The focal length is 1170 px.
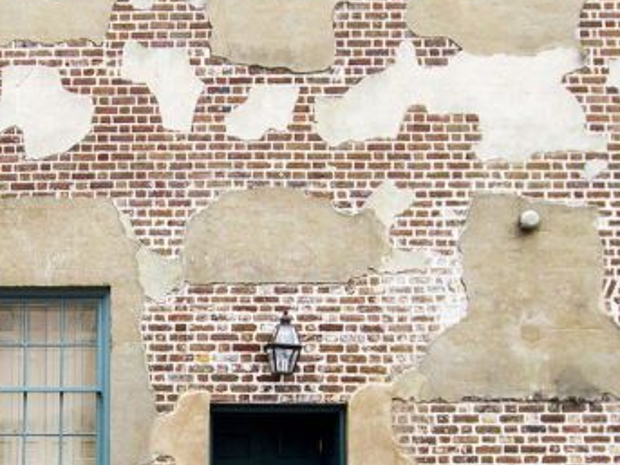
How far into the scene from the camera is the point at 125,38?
1001 cm

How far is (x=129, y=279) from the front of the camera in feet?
31.7

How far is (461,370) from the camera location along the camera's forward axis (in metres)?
9.96

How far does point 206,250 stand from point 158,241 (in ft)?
1.36

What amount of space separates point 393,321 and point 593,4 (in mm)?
3243

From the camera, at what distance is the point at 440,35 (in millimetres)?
10358

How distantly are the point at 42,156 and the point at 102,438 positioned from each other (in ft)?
7.99

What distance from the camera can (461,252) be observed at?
33.2 ft

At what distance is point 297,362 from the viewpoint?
9.70 m

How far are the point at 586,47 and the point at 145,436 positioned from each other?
500cm

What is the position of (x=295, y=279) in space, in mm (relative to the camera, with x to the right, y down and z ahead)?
(-134, 394, 9860)

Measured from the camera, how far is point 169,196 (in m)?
9.83

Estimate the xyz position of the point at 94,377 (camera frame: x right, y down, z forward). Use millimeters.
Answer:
(-1805, 1215, 9676)

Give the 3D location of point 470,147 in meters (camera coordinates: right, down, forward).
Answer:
(1.33, -0.71, 10.27)

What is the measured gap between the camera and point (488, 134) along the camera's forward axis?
10302 mm

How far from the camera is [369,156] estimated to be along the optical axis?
10.1m

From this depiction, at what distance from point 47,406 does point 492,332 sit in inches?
148

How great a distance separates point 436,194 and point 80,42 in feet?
10.8
